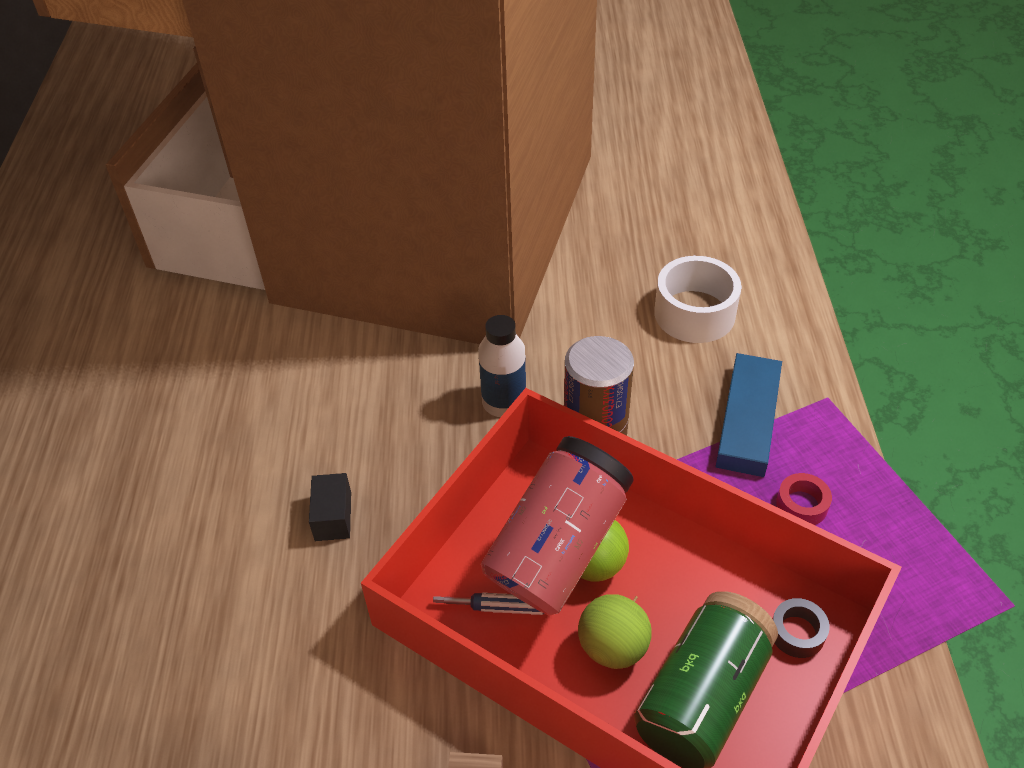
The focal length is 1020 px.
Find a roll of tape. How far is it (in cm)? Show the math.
Position in the image: (810, 488)
Edge pixels: (781, 485), (829, 507)
Apparent size = √((829 − 781)² + (507 − 485)²) = 53 px
Actual size ≈ 4.9 cm
Depth = focal length × actual size / apparent size = 1020 × 4.9 / 53 = 94.3 cm
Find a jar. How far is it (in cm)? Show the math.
Position in the image: (707, 680)
Edge pixels: (669, 656), (746, 702)
Apparent size = √((746 − 669)² + (702 − 656)²) = 90 px
Actual size ≈ 6.9 cm
Depth = focal length × actual size / apparent size = 1020 × 6.9 / 90 = 78.2 cm
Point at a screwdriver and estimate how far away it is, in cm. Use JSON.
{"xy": [491, 603], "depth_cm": 91.5}
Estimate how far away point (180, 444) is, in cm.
106.9
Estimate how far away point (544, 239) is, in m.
1.18
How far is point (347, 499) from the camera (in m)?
0.99
